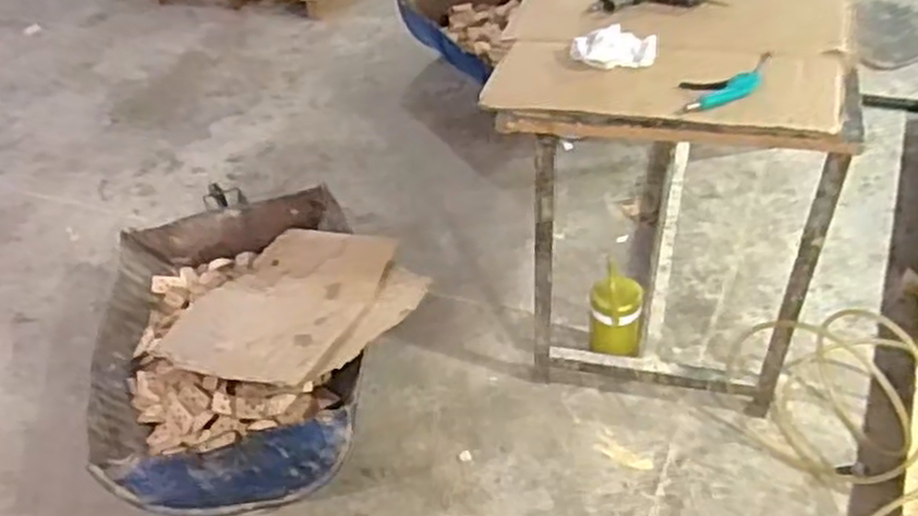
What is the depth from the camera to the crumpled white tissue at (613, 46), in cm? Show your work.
Edges: (569, 49), (657, 45)
Actual size across the view ≈ 16.6 cm
Apparent size = √((657 − 569)² + (49 − 45)²) = 88 px
Focal length ≈ 800 px
Distance from the camera = focal length × actual size / apparent size = 800 × 16.6 / 88 = 150.9 cm
